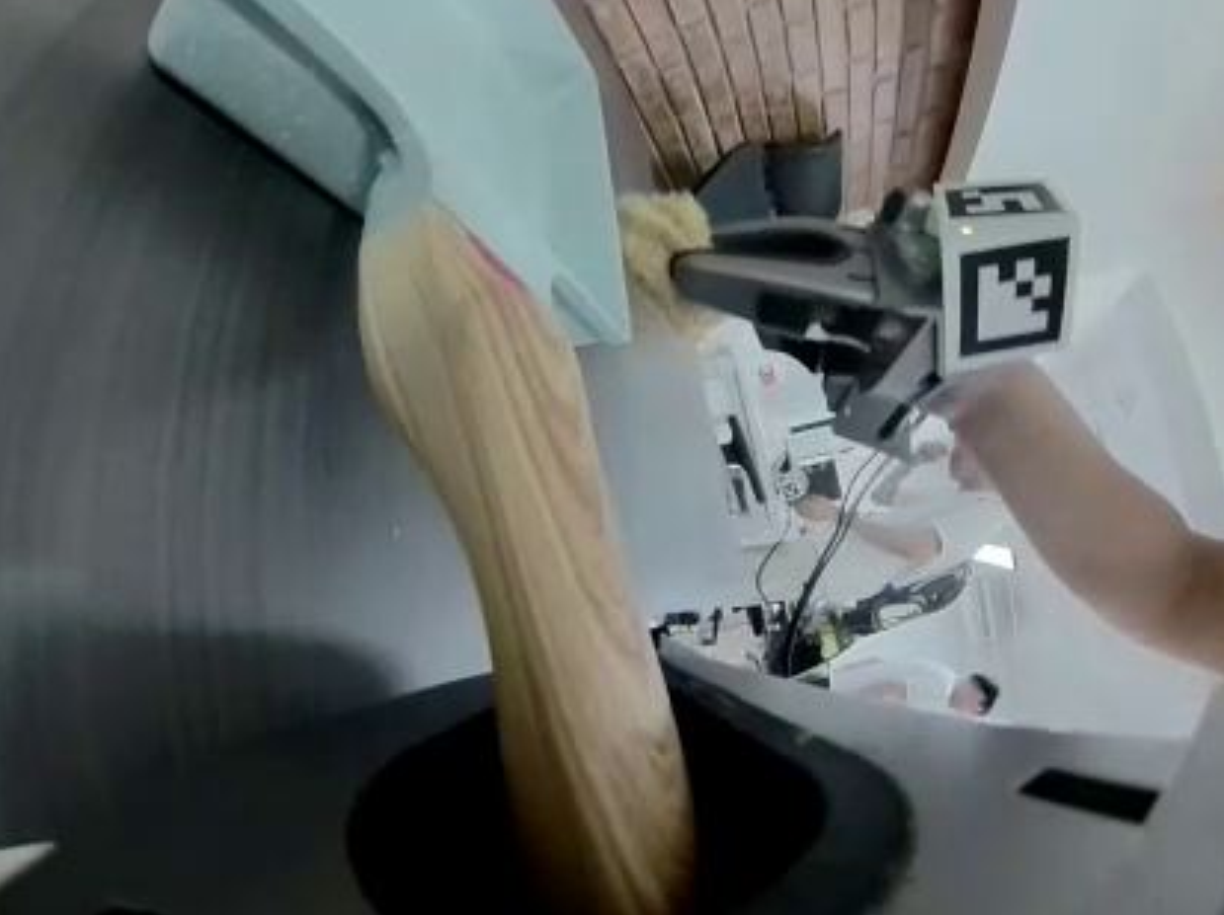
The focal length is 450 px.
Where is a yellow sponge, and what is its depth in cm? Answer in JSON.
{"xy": [662, 229], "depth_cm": 21.0}
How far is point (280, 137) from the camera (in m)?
0.07
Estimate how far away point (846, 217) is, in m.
1.12
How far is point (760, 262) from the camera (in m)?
0.20
